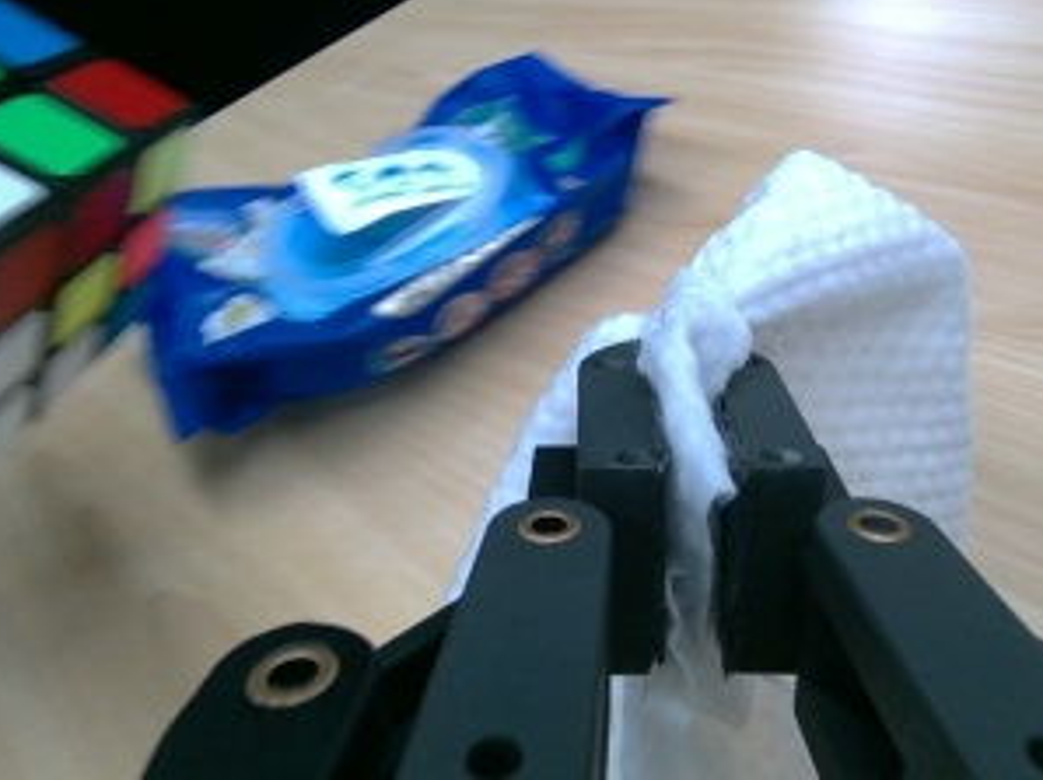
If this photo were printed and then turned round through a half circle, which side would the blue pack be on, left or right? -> Right
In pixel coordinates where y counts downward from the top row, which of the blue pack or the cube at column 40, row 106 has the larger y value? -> The blue pack
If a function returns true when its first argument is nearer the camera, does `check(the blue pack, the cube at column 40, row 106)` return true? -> No
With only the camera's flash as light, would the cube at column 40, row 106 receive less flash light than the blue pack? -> No
